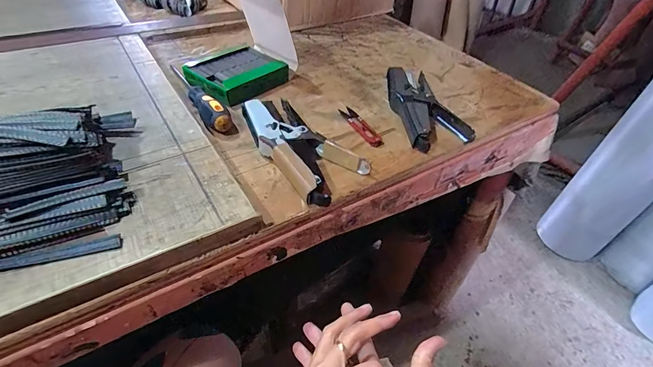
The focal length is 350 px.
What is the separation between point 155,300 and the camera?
32.7cm

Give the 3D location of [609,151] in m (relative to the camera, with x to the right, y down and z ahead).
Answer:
(0.942, -0.108, 1.180)

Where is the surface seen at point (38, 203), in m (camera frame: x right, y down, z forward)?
(-0.255, 0.018, 0.314)

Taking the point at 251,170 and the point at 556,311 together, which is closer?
the point at 251,170

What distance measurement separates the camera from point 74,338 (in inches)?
11.78

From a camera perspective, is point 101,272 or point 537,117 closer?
point 101,272

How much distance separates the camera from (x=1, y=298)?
0.268 m

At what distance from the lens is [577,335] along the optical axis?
1151 millimetres

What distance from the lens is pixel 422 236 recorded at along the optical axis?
885 millimetres

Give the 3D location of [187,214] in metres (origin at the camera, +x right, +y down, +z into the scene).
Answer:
(-0.133, 0.030, 0.339)

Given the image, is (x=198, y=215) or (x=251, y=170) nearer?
(x=198, y=215)

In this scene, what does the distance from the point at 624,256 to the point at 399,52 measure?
1.197 meters

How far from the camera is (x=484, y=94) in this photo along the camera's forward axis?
1.986 feet

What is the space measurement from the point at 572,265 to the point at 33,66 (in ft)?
5.477

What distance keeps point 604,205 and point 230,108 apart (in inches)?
52.42

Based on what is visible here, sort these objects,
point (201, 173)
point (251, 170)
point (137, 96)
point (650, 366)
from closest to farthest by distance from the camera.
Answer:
point (201, 173) → point (251, 170) → point (137, 96) → point (650, 366)

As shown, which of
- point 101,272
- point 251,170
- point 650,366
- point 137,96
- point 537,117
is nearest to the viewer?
point 101,272

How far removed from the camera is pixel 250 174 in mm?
423

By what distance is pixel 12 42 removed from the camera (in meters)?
0.603

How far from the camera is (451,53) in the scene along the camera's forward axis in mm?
718

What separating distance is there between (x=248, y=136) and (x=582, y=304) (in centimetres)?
133.8

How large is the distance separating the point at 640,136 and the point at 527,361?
775 millimetres

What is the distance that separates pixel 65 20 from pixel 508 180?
92.7 cm
